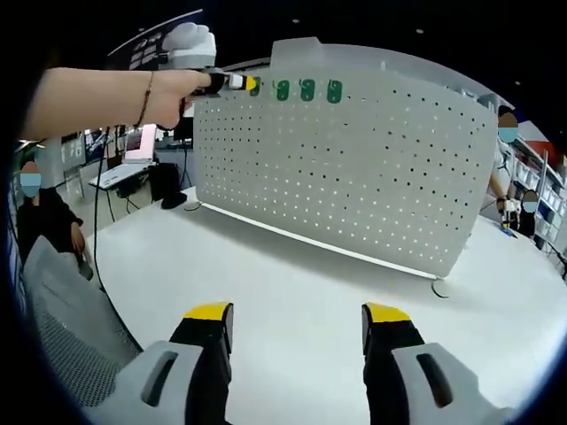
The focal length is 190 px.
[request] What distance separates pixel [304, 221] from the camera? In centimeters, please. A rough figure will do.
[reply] 40 centimeters
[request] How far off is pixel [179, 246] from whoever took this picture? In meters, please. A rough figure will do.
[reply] 0.35 meters
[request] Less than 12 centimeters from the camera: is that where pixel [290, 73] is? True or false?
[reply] false
